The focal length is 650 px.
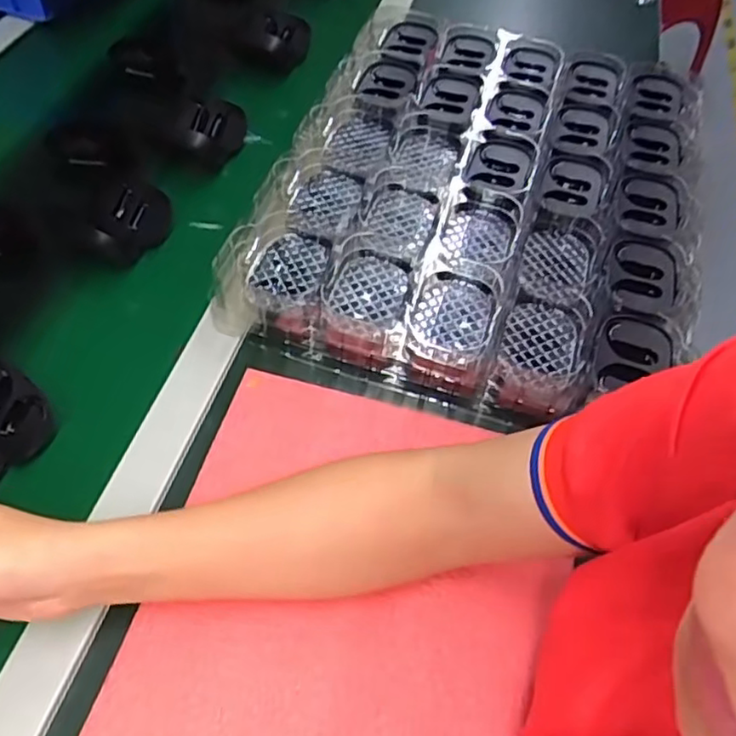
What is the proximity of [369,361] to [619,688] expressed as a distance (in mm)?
300

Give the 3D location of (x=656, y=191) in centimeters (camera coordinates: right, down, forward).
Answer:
(28.5, -17.4, 64.6)

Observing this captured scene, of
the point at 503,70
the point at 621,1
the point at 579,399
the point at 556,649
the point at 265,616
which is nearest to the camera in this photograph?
the point at 556,649

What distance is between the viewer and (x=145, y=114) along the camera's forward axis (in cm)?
83.4

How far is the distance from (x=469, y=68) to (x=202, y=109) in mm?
317

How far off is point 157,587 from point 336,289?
0.906 feet

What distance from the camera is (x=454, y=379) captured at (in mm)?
515

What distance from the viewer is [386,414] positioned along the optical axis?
0.508 meters

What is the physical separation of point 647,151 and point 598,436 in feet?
1.569

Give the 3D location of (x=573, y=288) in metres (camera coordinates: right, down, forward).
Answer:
(0.178, -0.069, 0.566)

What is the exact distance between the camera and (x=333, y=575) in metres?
0.394

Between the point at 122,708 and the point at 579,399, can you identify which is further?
the point at 579,399

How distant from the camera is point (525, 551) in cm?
38.4

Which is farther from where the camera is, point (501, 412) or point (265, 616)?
point (501, 412)

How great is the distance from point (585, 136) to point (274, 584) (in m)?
0.576

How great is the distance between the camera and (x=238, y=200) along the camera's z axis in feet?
2.370

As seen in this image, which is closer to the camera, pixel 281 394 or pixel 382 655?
pixel 382 655

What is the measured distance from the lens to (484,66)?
30.61 inches

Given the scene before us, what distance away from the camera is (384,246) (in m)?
0.583

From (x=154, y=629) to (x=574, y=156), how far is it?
0.589 meters

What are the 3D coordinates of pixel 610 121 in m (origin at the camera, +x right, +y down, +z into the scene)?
(0.269, -0.274, 0.725)

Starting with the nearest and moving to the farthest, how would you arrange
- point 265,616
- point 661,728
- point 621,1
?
point 661,728, point 265,616, point 621,1

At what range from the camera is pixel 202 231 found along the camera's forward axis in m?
0.638
